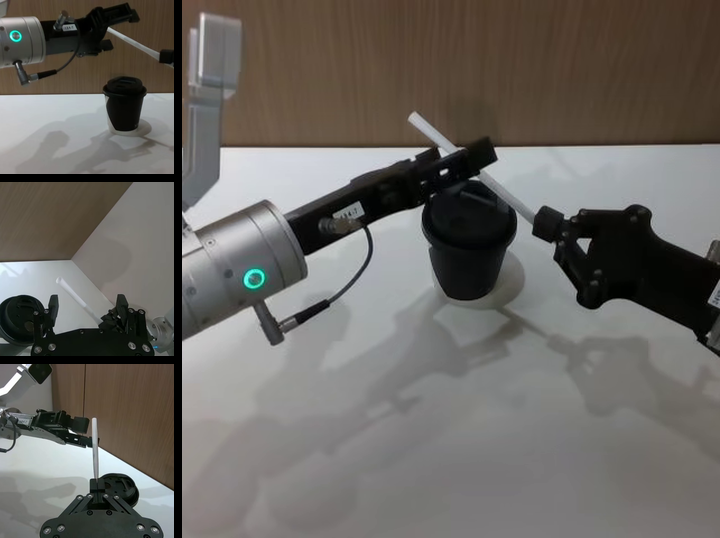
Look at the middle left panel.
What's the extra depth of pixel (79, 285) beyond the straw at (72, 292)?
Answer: 11.4 centimeters
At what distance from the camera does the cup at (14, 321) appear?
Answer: 20.7 centimeters
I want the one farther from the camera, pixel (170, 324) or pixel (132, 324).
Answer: pixel (170, 324)
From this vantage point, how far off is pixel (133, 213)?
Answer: 67.5 centimeters
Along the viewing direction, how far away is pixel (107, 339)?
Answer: 12.5 centimeters
